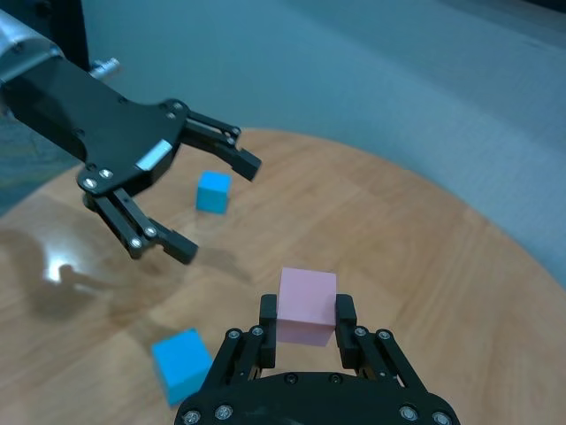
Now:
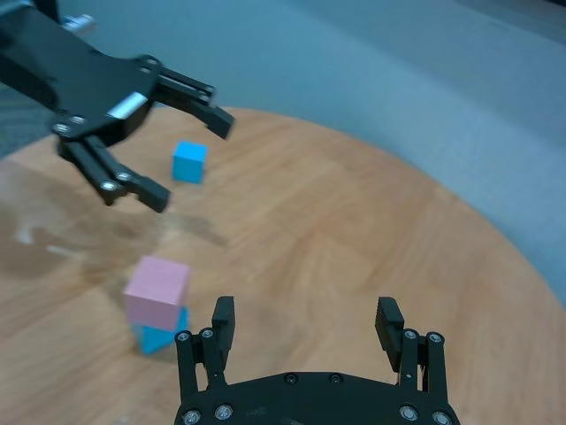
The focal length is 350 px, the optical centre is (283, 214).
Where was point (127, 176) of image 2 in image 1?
[154, 231]
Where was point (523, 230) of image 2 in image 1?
[560, 258]
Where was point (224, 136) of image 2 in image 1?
[250, 178]
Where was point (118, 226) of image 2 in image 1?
[143, 262]
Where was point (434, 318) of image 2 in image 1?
[468, 360]
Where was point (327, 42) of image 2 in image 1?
[351, 59]
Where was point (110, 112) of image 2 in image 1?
[138, 164]
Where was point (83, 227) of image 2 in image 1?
[109, 264]
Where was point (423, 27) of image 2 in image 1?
[452, 46]
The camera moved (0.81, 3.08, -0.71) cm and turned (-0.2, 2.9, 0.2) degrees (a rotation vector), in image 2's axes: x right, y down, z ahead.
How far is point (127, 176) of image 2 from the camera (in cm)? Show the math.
Match in image 1: (154, 231)
Lens distortion: small
With the camera's turn undone = (154, 231) rotated by (0.2, -2.9, -0.2) degrees = (134, 231)
Disparity in y = 231 - 176 = 55 px
Pixels from centre = 231 - 214 = 17 px
Depth = (focal length × move down - pixels from centre × move ahead) / disparity = (350 × 3.08 - 17 × (-0.71)) / 55 = (1078 - (-12.07)) / 55 = 1090.07 / 55 = 19.8 cm
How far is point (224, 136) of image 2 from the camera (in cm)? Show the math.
Match in image 1: (250, 178)
Lens distortion: small
With the camera's turn undone = (250, 178) rotated by (0.2, -2.9, -0.2) degrees = (232, 177)
Disparity in y = 177 - 136 = 41 px
Pixels from centre = 177 - 214 = -37 px
Depth = (focal length × move down - pixels from centre × move ahead) / disparity = (350 × 3.08 - (-37) × (-0.71)) / 41 = (1078 - 26.27) / 41 = 1051.73 / 41 = 25.7 cm
